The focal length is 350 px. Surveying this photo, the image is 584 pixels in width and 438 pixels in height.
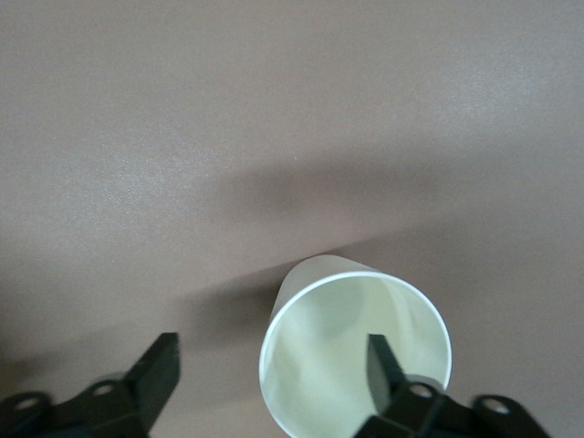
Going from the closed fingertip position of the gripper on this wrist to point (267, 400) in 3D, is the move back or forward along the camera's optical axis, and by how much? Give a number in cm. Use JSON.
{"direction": "back", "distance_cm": 3.0}

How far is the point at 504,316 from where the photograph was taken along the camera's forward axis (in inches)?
9.10

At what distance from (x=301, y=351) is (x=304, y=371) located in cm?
1.7

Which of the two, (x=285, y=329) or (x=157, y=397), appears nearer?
(x=157, y=397)

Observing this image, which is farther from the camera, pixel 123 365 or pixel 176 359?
pixel 123 365

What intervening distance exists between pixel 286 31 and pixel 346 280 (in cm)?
15.0

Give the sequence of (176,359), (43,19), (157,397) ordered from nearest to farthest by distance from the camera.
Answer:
1. (157,397)
2. (176,359)
3. (43,19)

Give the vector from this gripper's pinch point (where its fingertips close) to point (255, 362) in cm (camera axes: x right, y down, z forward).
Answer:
(-1.5, 2.5, 5.6)

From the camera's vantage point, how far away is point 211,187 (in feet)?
0.680

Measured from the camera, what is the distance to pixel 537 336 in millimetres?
235

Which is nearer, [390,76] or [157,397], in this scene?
[157,397]

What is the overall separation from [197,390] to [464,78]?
0.253 metres

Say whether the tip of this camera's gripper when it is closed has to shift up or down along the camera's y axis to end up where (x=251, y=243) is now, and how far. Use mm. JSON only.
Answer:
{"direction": "up", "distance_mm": 50}

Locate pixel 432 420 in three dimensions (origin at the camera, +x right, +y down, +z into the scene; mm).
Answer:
(37, 54, 95)

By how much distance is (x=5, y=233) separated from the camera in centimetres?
20.1

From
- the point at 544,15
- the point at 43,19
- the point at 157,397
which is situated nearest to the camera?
the point at 157,397

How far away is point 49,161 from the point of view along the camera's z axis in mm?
199

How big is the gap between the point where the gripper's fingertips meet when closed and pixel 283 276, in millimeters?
60

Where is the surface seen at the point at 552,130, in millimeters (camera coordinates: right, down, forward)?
(162, -58, 220)

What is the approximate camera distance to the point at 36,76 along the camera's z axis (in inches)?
7.60

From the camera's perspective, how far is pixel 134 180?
0.204 metres

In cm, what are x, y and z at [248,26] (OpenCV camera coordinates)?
(-2.6, -11.1, 19.9)

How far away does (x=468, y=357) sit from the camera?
0.232 m

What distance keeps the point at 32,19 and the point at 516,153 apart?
28.9 cm

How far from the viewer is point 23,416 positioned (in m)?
0.094

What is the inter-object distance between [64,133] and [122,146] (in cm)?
3.3

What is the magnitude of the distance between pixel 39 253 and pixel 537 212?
1.005 feet
